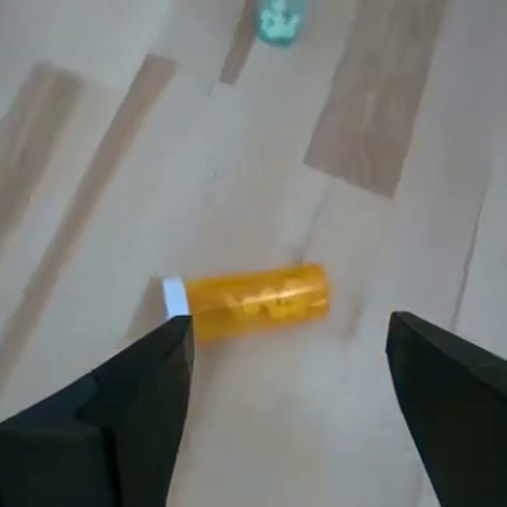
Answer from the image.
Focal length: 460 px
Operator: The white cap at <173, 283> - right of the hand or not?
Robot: no
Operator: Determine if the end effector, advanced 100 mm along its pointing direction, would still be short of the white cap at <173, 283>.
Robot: no
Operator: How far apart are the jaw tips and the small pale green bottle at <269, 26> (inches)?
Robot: 6.9
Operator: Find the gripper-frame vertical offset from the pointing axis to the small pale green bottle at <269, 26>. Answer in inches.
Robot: up 3.3
